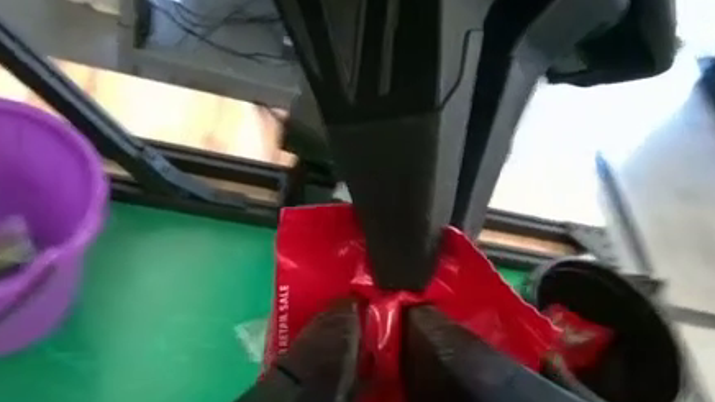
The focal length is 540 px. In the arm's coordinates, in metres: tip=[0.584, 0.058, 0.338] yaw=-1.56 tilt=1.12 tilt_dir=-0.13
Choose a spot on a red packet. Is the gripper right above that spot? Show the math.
Red packet: pixel (322, 269)
Going straight down, the gripper lands at: (391, 327)
Gap right in the image ≈ -0.015 m
Gap up in the image ≈ 0.011 m
Image right, in the arm's axes = (cos(yaw), sin(yaw)) = (cos(-1.56), sin(-1.56)) = (0.011, -1.000)
Image up, in the arm's axes = (-sin(yaw), cos(yaw)) = (1.000, 0.011)
Move = gap right × image right + gap up × image up = -0.015 × (0.011, -1.000) + 0.011 × (1.000, 0.011) = (0.011, 0.015) m
New position = tip + move = (0.584, 0.058) + (0.011, 0.015) = (0.595, 0.073) m
Length of the move = √(0.011² + 0.015²) = 0.019 m
Lined up (within 0.02 m)? 0.019 < 0.02, so yes
